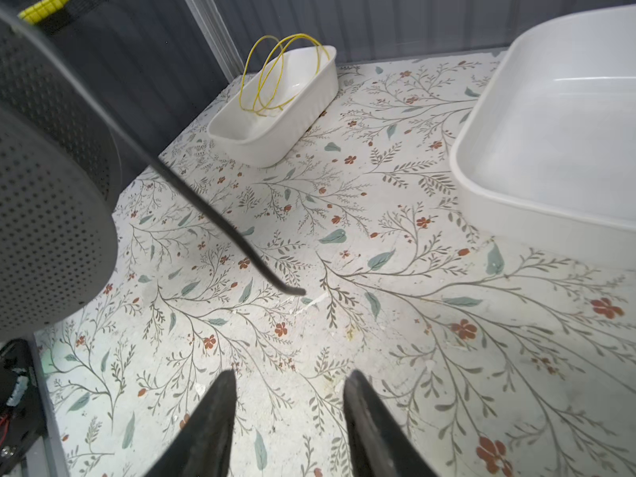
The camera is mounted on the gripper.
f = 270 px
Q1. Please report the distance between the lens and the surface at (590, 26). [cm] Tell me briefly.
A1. Roughly 29.2 cm.

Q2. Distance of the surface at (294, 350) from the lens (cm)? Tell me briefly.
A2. The depth is 26.0 cm.

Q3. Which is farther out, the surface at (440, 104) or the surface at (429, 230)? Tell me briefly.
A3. The surface at (440, 104) sits farther back.

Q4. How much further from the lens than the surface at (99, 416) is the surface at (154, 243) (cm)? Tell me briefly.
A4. About 14.6 cm.

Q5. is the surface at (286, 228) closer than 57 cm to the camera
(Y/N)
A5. Y

